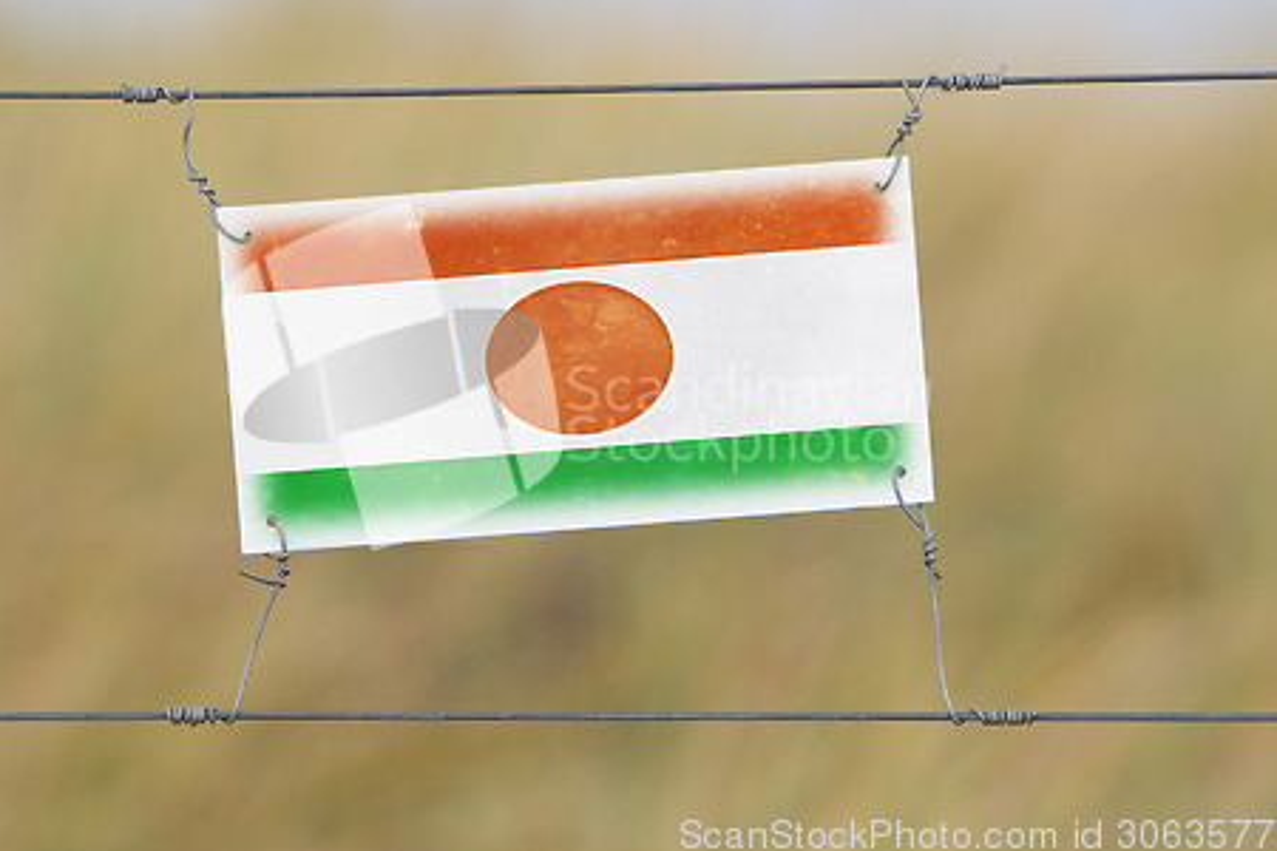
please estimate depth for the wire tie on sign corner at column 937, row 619 36.3 in
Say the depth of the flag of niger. 35.6 in
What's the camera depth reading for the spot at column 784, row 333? 35.5 in
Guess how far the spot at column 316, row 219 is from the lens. 35.7 in
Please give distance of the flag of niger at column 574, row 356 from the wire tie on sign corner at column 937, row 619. 6.6 in
